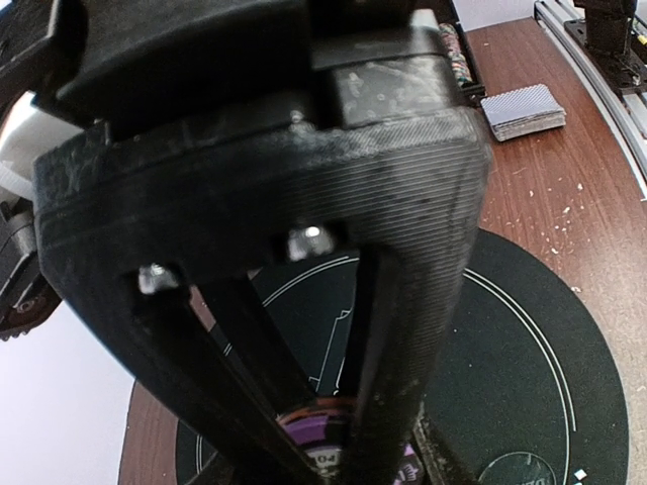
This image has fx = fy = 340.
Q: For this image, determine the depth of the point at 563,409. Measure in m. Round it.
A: 0.20 metres
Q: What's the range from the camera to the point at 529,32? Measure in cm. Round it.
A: 41 centimetres
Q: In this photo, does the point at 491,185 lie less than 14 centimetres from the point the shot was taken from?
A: No
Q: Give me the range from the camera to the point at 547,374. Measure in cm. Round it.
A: 22 centimetres
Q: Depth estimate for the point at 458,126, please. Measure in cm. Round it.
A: 4 centimetres
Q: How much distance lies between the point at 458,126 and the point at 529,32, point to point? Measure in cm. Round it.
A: 59 centimetres
